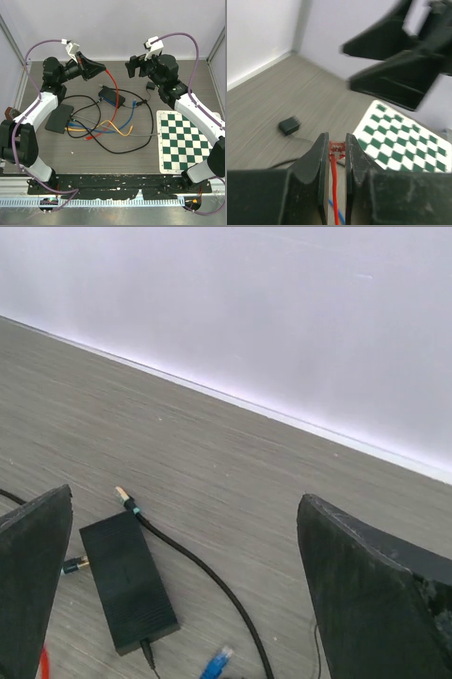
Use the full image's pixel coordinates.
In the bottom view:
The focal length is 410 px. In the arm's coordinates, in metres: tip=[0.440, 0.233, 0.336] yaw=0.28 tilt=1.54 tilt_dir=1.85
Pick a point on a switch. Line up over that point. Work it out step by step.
Switch: pixel (128, 580)
Where the gripper would land: (197, 667)
Gap right in the image ~ -0.070 m
Gap up in the image ~ 0.077 m
Image right, in the arm's axes = (cos(yaw), sin(yaw)) = (cos(0.28), sin(0.28)) = (0.961, 0.276)
Image up, in the arm's axes = (-sin(yaw), cos(yaw)) = (-0.276, 0.961)
Move = gap right * image right + gap up * image up = -0.070 * (0.961, 0.276) + 0.077 * (-0.276, 0.961) = (-0.089, 0.055) m
New position = tip + move = (0.440, 0.233) + (-0.089, 0.055) = (0.351, 0.288) m
Length of the move = sqrt((-0.089)**2 + 0.055**2) = 0.105 m
Already lined up (within 0.02 m)? 0.105 >= 0.02, so no
